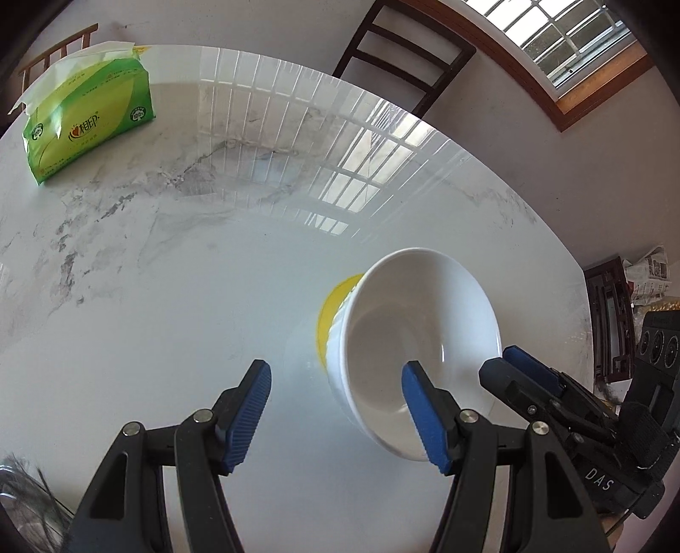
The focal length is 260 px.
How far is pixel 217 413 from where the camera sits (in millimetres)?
75

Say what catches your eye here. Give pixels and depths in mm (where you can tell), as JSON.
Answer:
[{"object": "green tissue pack", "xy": [87, 132]}, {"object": "glossy white marble table", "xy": [170, 298], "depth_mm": 137}]

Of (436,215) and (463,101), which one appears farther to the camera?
(463,101)

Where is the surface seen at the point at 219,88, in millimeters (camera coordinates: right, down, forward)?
(-125, -220, 193)

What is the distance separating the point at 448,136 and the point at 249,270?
1.012m

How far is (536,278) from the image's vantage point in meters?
0.316

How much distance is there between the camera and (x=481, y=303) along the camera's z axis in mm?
149

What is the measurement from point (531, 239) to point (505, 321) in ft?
0.679

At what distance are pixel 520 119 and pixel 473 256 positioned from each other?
90.7 centimetres

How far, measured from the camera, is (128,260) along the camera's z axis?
13.0cm

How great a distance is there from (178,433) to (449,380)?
0.168 m

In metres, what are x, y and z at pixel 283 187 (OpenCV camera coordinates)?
(-0.040, -0.083, 0.188)

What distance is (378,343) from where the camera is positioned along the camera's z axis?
0.170m

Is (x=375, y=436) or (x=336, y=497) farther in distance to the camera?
(x=336, y=497)

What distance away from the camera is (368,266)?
19.7 cm

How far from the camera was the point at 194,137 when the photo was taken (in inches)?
6.67

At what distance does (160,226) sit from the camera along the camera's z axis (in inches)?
5.66

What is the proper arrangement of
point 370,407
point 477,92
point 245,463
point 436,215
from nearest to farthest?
point 245,463, point 370,407, point 436,215, point 477,92
